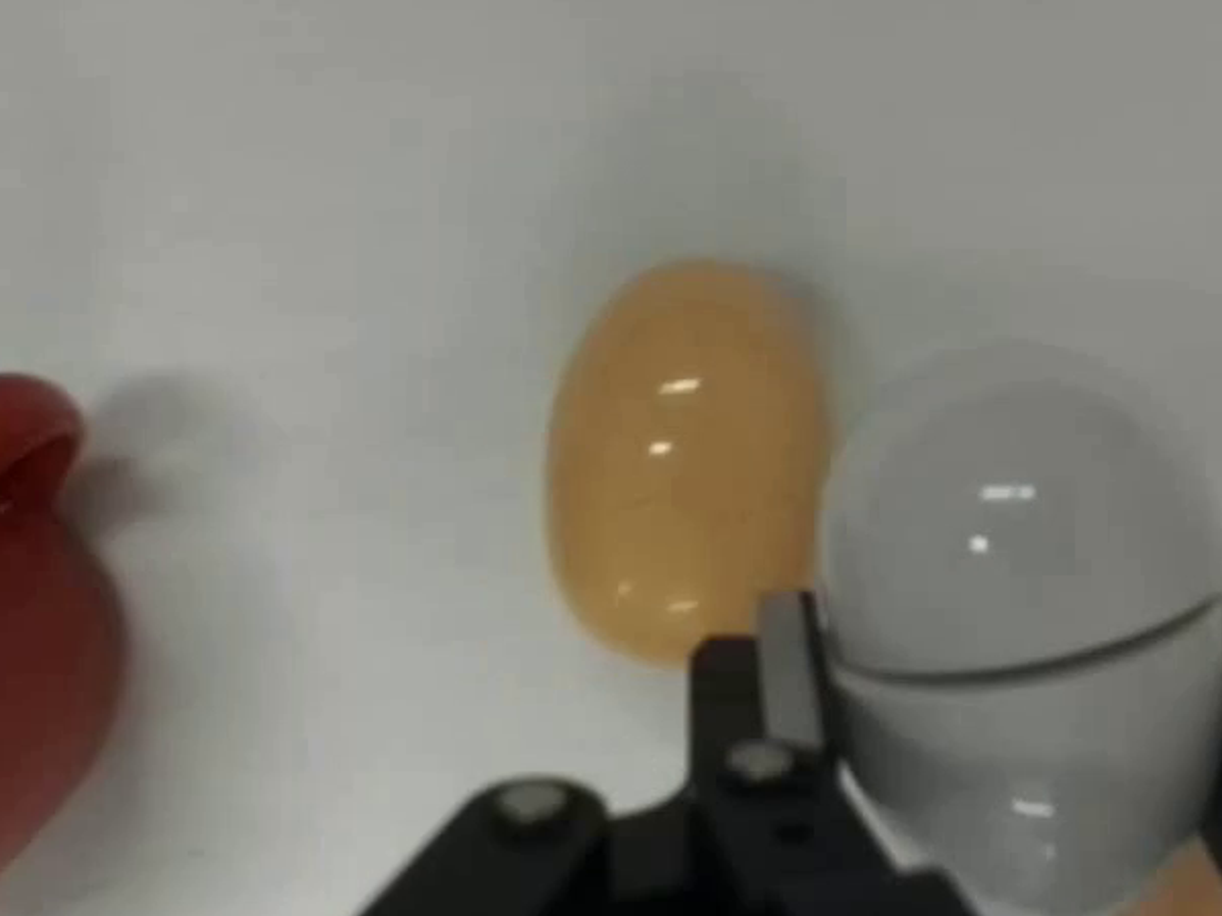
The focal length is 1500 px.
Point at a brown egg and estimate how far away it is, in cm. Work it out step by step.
Pixel: (684, 468)
Opposite edges: (687, 264), (687, 653)
Size in pixels = 653 - 264 = 389 px
Actual size ≈ 5.9 cm
Depth = focal length * actual size / size in pixels = 1500 * 5.9 / 389 = 22.8 cm
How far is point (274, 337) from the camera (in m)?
0.254
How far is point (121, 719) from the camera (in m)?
0.276
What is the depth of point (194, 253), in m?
0.250
